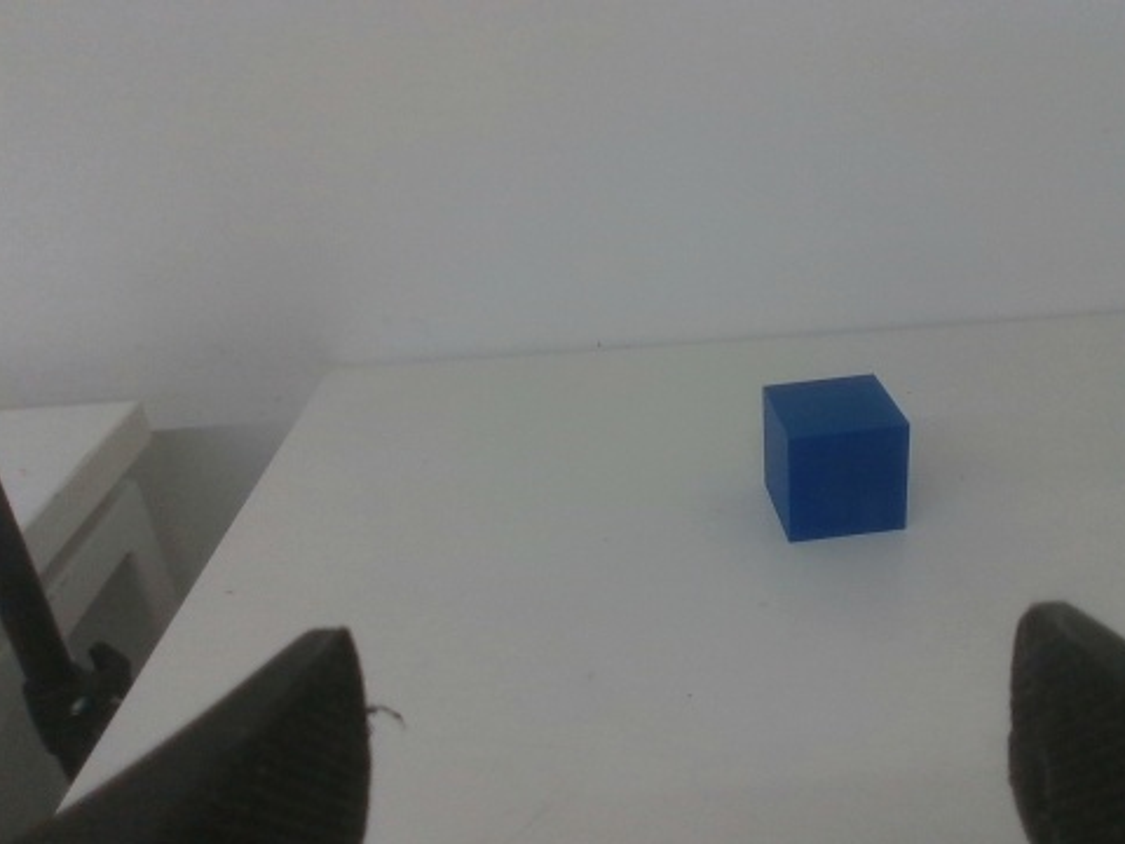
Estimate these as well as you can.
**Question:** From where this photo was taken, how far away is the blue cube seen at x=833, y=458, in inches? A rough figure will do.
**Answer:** roughly 17 inches

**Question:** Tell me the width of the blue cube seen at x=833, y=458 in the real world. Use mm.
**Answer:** roughly 61 millimeters

